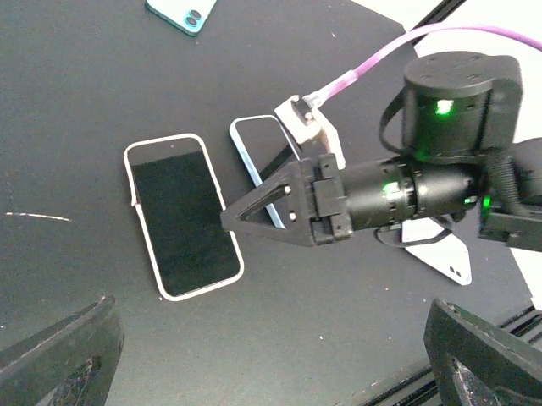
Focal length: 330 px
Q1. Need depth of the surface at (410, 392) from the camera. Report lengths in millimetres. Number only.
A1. 389

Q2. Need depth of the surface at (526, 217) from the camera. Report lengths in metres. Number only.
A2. 0.218

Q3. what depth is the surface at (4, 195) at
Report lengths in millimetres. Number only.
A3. 251

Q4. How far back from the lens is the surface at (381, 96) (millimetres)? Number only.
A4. 626

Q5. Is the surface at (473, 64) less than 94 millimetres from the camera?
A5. Nope

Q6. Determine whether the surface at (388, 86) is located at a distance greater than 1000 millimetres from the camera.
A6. Nope

